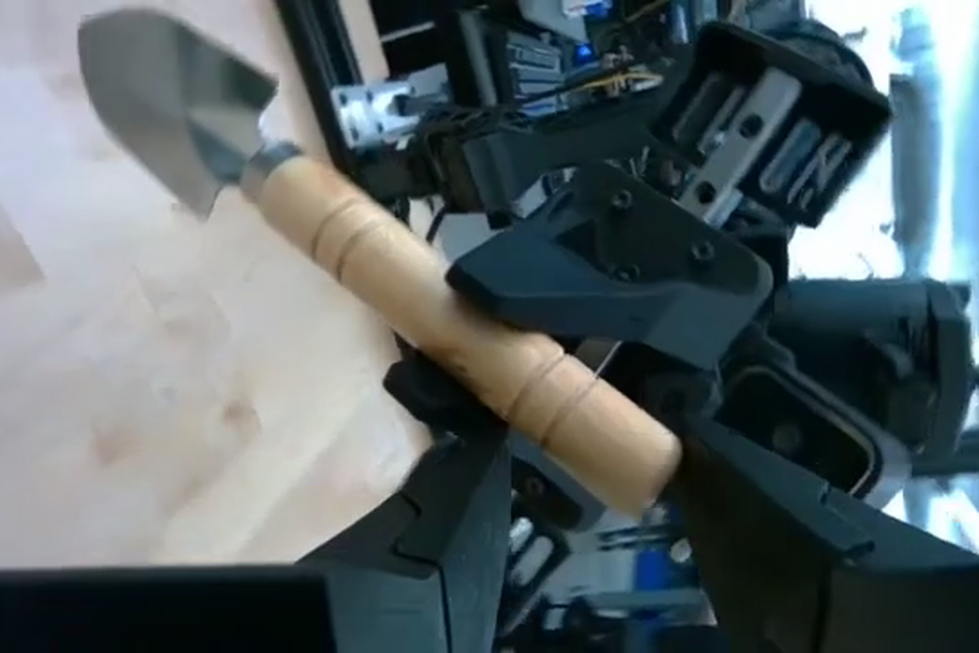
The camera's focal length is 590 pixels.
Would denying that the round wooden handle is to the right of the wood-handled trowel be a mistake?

yes

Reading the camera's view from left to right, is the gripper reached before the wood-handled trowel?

no

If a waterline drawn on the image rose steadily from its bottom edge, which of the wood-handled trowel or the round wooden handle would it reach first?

the round wooden handle

